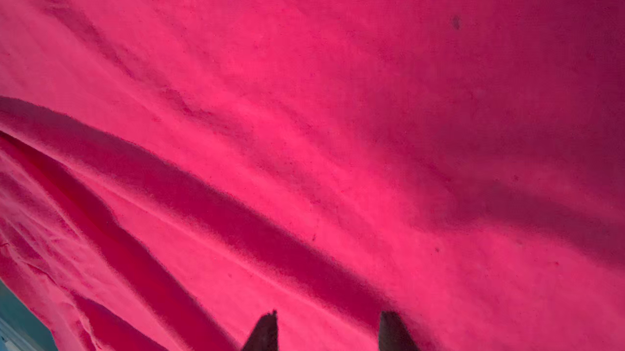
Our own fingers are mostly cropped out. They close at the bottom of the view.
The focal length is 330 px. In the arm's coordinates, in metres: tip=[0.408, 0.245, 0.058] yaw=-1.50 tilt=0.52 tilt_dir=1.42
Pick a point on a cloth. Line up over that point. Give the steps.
Cloth: pixel (332, 98)
Where the gripper would land: (367, 259)
Offset right in the image ≈ -0.014 m
Offset up in the image ≈ 0.058 m
Image right, in the arm's axes = (cos(yaw), sin(yaw)) = (cos(-1.50), sin(-1.50)) = (0.071, -0.997)
Image up, in the arm's axes = (-sin(yaw), cos(yaw)) = (0.997, 0.071)
Move = offset right × image right + offset up × image up = -0.014 × (0.071, -0.997) + 0.058 × (0.997, 0.071) = (0.057, 0.018) m
Goal = tip + move = (0.408, 0.245) + (0.057, 0.018) = (0.465, 0.263) m
Length of the move = √(0.057² + 0.018²) = 0.060 m
Lined up already (within 0.02 m)? 0.060 ≥ 0.02, so no
